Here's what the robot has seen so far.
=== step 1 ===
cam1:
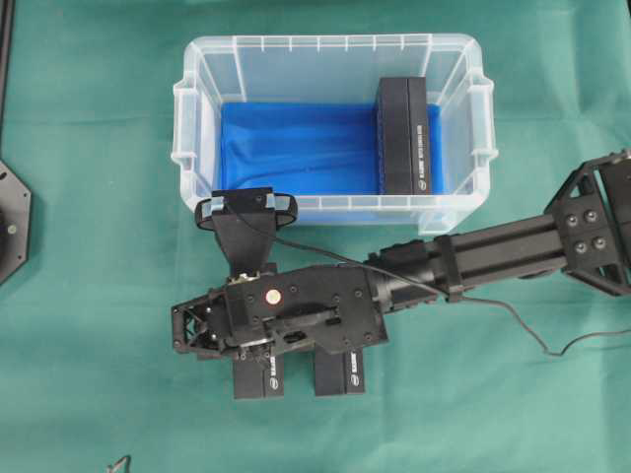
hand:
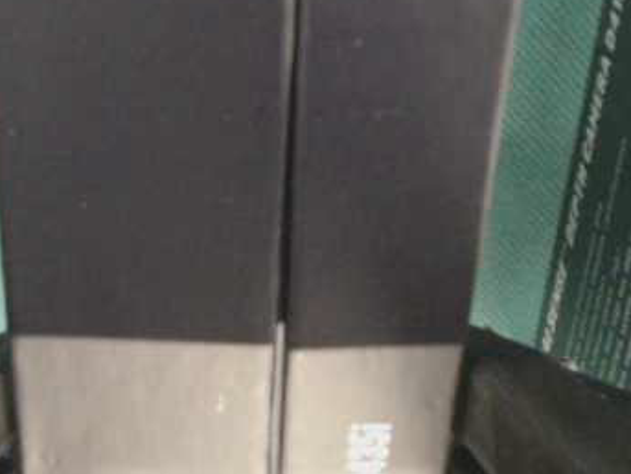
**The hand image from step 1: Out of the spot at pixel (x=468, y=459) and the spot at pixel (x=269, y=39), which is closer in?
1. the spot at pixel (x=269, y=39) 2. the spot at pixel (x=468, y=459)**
1. the spot at pixel (x=269, y=39)

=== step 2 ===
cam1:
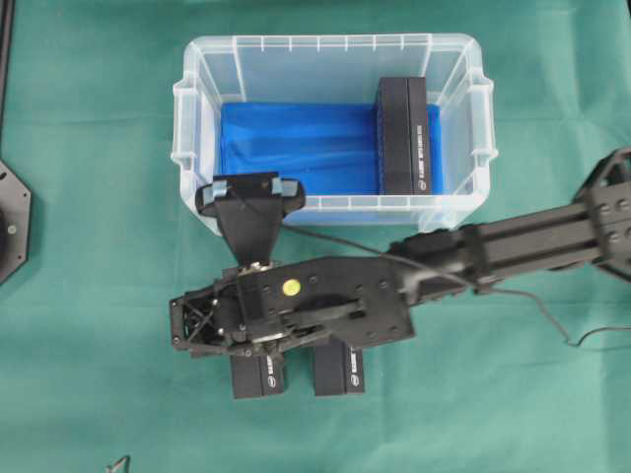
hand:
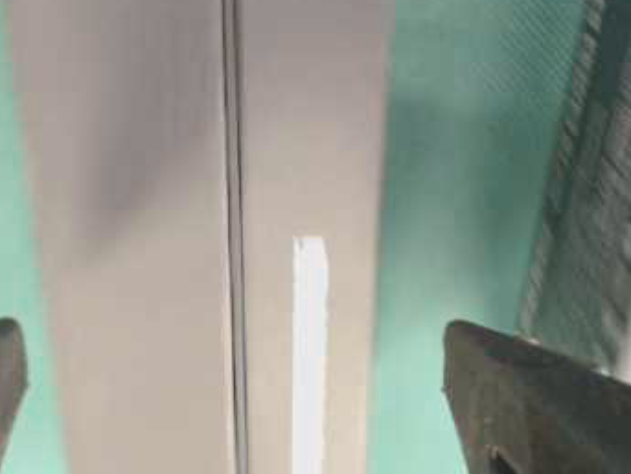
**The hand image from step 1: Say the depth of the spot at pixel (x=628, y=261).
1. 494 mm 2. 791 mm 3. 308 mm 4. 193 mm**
4. 193 mm

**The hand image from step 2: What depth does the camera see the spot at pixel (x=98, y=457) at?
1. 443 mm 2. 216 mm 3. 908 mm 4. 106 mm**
2. 216 mm

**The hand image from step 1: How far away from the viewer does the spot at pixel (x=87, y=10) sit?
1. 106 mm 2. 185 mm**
1. 106 mm

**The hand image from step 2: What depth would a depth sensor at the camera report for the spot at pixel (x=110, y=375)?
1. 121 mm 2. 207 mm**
2. 207 mm

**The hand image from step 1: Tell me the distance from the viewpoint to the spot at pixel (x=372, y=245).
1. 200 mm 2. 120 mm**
2. 120 mm

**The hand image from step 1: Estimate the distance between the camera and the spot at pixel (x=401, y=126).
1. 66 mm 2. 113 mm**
2. 113 mm

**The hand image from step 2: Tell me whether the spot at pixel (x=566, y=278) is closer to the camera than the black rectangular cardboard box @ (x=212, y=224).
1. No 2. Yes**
1. No

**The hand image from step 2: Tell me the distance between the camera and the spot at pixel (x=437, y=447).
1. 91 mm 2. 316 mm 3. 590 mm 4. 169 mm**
2. 316 mm

